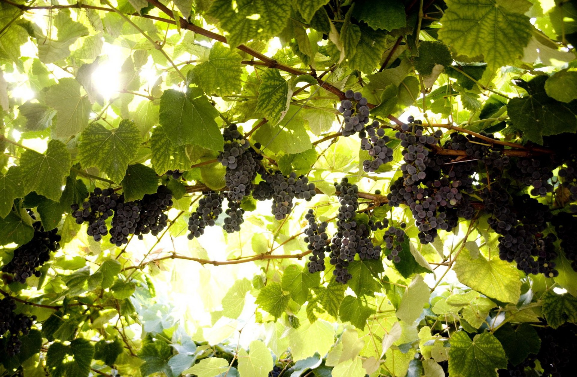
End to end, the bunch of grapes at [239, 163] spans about 137 mm.
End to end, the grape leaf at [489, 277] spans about 143 mm.
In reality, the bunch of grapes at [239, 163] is 73 mm wide.
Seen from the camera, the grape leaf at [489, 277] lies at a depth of 992 mm.
